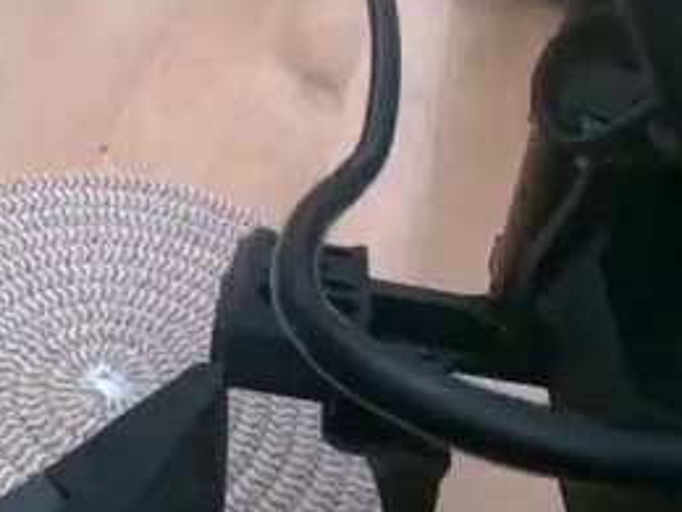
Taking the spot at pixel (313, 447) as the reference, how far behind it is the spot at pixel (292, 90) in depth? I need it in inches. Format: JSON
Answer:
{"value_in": 6.0}
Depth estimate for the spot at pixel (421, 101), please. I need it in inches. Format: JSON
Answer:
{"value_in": 17.5}
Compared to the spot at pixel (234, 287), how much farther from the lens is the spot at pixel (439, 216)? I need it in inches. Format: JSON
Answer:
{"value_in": 7.7}
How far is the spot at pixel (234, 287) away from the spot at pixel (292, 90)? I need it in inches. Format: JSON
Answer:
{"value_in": 9.9}
